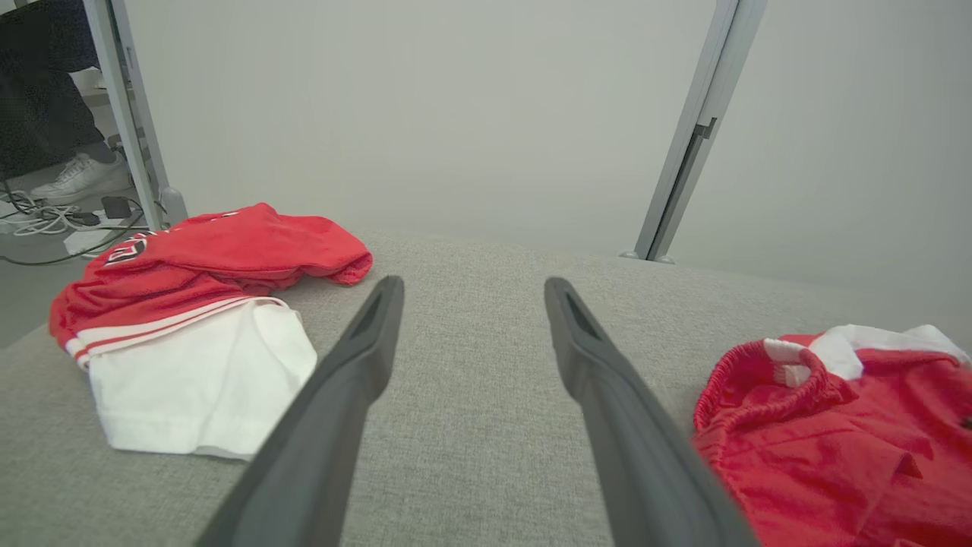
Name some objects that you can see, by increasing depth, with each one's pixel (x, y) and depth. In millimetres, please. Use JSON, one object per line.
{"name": "red and white shirt", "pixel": [149, 286], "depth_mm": 227}
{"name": "white power strip", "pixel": [78, 241], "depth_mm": 981}
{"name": "black power adapter", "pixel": [115, 207], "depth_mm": 1106}
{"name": "white sneaker", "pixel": [83, 176], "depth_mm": 1125}

